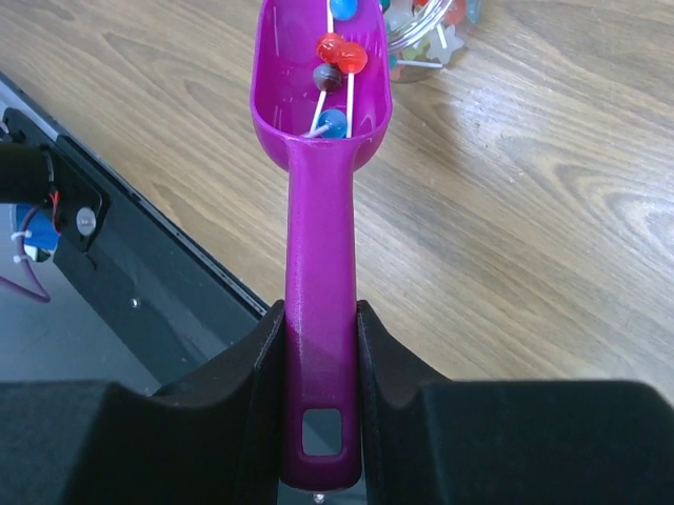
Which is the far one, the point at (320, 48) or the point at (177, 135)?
The point at (177, 135)
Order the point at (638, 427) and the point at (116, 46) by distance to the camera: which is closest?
The point at (638, 427)
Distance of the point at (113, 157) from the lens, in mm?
399 mm
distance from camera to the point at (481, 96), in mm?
243 mm
